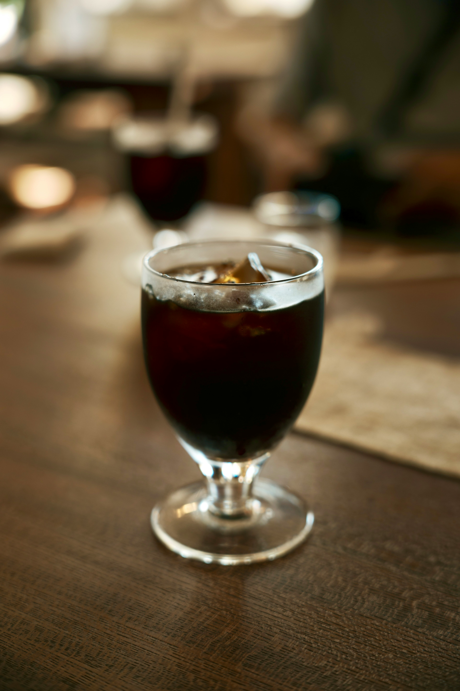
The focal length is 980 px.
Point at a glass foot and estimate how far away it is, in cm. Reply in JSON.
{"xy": [234, 533], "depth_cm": 40.6}
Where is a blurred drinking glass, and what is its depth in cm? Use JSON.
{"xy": [167, 160], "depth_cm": 73.4}
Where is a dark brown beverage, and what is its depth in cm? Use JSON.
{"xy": [232, 371], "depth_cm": 38.7}
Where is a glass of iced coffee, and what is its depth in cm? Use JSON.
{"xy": [233, 387], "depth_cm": 38.9}
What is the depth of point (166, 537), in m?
0.399
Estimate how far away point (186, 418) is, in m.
0.401
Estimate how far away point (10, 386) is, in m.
0.522
